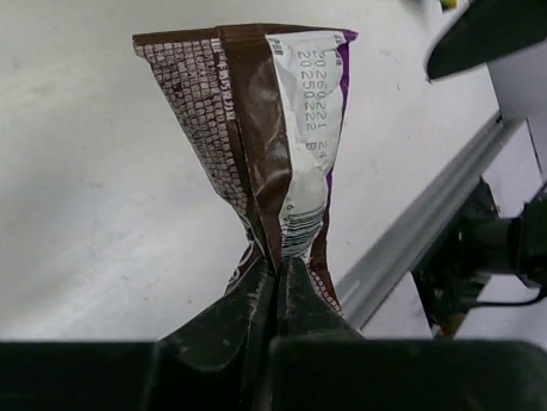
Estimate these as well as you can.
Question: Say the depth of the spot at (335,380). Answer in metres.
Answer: about 0.032 m

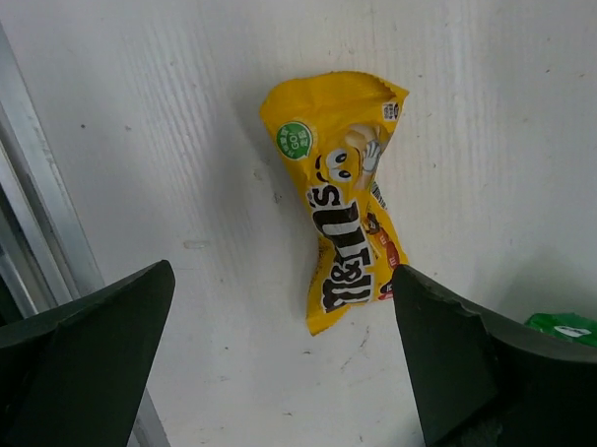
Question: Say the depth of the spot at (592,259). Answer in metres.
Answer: about 0.219 m

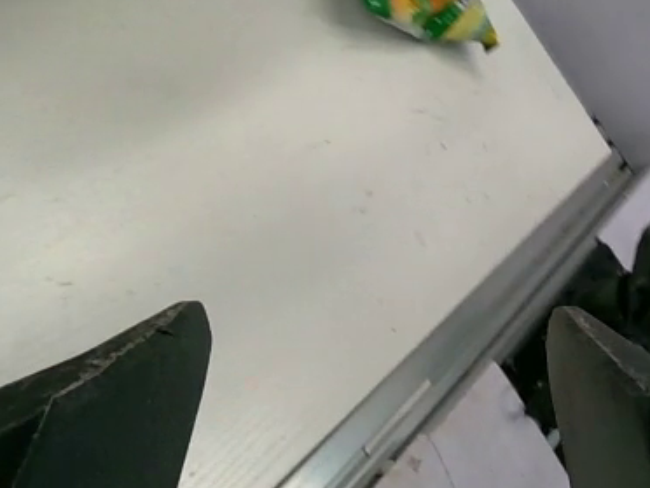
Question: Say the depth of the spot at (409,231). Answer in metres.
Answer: about 0.509 m

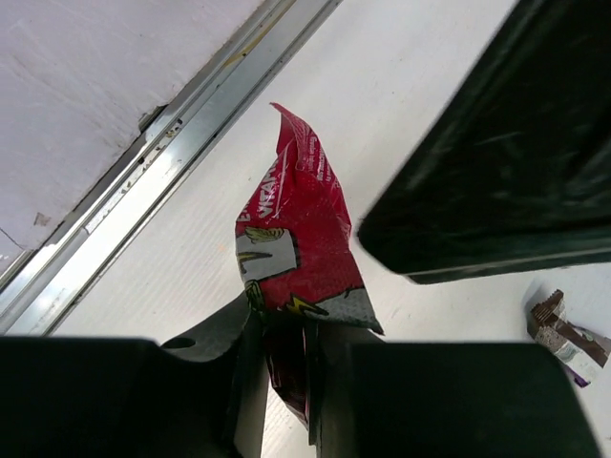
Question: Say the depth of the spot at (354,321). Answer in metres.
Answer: about 0.093 m

